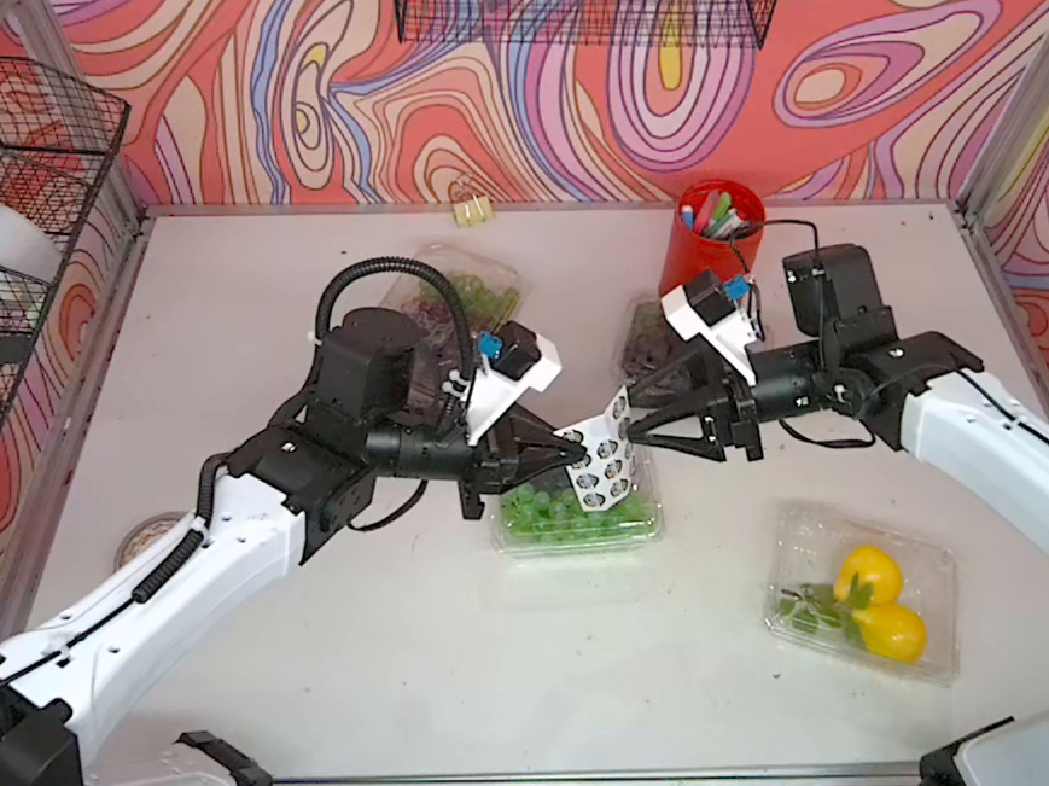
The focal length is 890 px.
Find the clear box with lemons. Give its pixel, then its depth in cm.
(833, 589), 85.1 cm
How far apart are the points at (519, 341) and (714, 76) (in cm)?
63.1
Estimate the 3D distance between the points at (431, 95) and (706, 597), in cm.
67.1
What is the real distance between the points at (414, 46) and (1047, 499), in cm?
83.1
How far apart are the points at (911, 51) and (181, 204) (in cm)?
99.6
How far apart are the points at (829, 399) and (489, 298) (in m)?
0.513
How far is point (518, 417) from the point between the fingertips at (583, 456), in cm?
7.1
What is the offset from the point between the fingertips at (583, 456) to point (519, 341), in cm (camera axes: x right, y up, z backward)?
-5.2, 9.9, 9.0
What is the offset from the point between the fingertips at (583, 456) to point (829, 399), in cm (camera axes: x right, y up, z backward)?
18.2, 5.3, 4.8
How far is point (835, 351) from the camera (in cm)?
65.8
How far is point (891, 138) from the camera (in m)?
1.189
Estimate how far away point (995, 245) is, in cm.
124.3
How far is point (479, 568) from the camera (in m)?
0.912
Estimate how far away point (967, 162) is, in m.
1.218
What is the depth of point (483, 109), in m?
1.154
